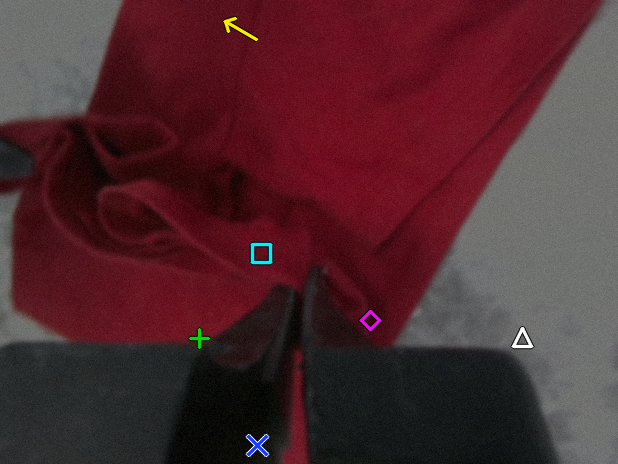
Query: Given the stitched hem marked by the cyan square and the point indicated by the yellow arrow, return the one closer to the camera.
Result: the stitched hem marked by the cyan square
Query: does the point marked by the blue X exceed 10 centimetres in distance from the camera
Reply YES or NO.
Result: NO
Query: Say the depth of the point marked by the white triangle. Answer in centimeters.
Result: roughly 20.7 centimetres
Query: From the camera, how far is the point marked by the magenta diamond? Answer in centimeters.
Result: roughly 21.8 centimetres
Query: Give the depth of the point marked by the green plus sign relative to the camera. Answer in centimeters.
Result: roughly 22.3 centimetres
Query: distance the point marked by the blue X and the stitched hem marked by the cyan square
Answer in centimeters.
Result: roughly 7.7 centimetres
